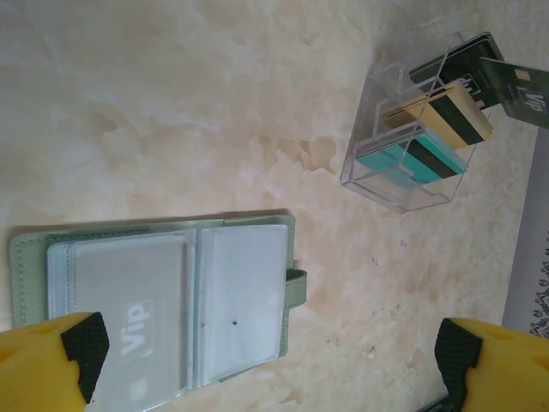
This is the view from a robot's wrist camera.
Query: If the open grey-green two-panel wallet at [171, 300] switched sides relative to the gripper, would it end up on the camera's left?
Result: no
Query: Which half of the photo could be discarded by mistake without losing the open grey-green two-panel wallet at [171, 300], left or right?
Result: right
